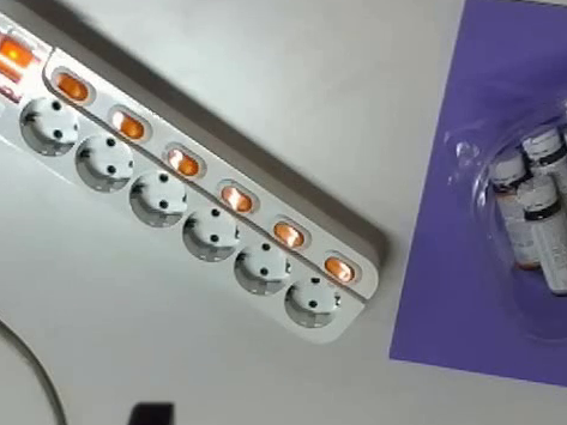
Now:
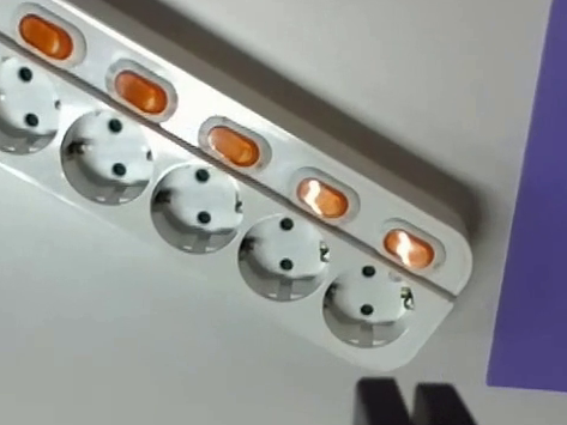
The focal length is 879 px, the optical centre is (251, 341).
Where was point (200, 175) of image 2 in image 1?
[214, 212]
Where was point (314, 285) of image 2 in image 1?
[280, 286]
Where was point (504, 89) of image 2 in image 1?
[406, 174]
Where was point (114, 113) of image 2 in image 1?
[164, 171]
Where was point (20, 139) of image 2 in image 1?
[103, 181]
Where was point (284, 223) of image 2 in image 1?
[264, 246]
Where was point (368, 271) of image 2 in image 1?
[314, 280]
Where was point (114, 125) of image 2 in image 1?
[163, 177]
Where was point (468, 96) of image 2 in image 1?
[384, 177]
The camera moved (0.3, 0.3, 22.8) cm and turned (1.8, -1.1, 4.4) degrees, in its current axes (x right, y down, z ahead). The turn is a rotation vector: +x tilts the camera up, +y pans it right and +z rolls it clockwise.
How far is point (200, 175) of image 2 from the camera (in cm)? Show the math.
Match in image 1: (214, 212)
Lens distortion: small
Without the rotation = (214, 212) rotated by (-1.8, 1.1, -4.4) degrees = (222, 243)
Shift in y = 243 - 175 = 68 px
Pixels from centre = 243 - 341 = -98 px
Depth = (focal length * move down - pixels from centre * move ahead) / shift = (879 * 0.3 - (-98) * 22.8) / 68 = (263.7 - (-2234.4)) / 68 = 2498.1 / 68 = 36.7 cm
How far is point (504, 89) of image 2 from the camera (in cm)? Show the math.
Match in image 1: (406, 174)
Lens distortion: small
Without the rotation = (406, 174) rotated by (-1.8, 1.1, -4.4) degrees = (410, 190)
Shift in y = 190 - 89 = 101 px
Pixels from centre = 190 - 341 = -151 px
Depth = (focal length * move down - pixels from centre * move ahead) / shift = (879 * 0.3 - (-151) * 22.8) / 101 = (263.7 - (-3442.8)) / 101 = 3706.5 / 101 = 36.7 cm
